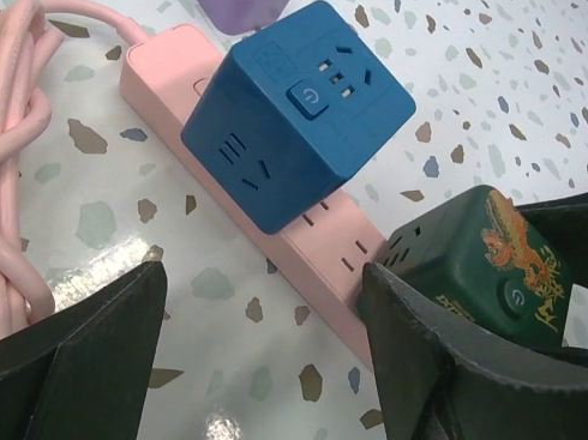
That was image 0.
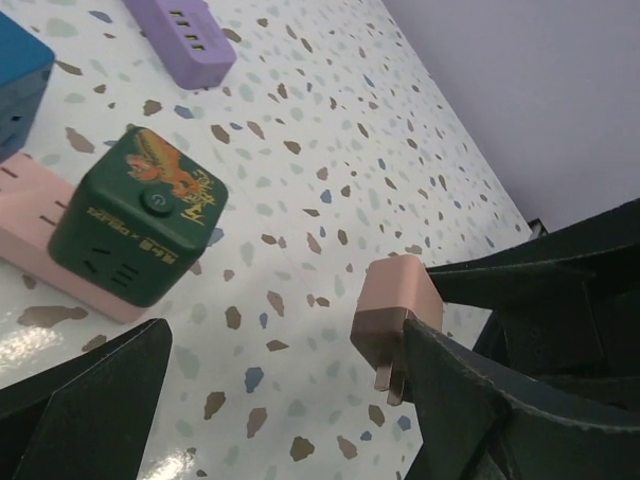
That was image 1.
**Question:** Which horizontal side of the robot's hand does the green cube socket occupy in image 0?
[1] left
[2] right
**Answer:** [2] right

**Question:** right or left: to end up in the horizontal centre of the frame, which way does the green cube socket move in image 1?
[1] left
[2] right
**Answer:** [2] right

